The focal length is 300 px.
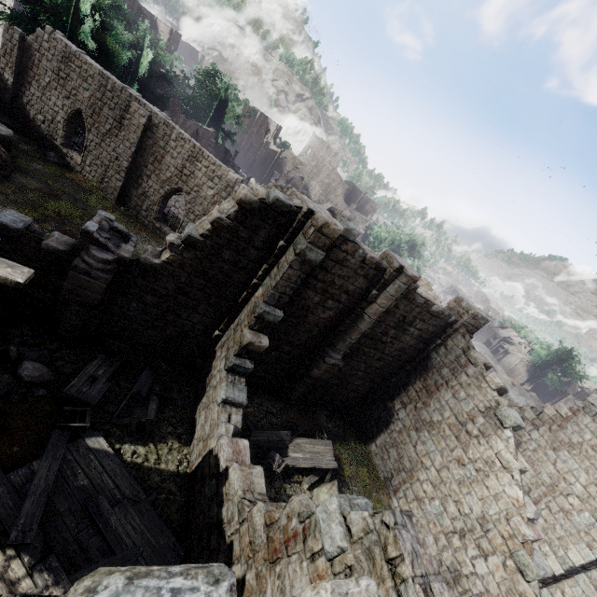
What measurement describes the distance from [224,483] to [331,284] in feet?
23.8

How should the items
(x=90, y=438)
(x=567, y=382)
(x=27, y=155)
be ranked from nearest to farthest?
(x=90, y=438) < (x=27, y=155) < (x=567, y=382)

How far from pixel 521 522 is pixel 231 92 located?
48.5 m

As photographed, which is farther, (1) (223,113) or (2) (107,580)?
(1) (223,113)

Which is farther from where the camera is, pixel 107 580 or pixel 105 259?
pixel 105 259

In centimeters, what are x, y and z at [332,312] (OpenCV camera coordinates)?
(140, 59, 1228)

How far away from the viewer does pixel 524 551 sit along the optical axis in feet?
30.2

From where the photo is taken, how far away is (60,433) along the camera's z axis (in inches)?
303

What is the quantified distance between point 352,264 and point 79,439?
9.76m

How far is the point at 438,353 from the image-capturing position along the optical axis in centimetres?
1416

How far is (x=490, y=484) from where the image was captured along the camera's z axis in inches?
416

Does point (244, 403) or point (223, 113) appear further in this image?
point (223, 113)

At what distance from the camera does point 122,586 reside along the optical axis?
3.82ft

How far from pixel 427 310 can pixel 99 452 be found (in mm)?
12670

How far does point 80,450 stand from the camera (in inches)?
303

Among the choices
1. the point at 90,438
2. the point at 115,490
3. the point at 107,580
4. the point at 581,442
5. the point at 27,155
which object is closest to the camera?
the point at 107,580

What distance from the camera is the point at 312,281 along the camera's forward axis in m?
11.2

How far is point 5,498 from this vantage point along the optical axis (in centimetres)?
618

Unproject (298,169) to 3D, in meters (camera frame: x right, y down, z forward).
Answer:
(-0.12, -32.41, 74.88)

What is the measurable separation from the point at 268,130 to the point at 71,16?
5779 centimetres

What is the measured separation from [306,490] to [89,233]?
11201mm

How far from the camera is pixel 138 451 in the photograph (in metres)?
8.70

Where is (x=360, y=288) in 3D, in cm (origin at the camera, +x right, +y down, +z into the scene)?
(246, -39, 1182)
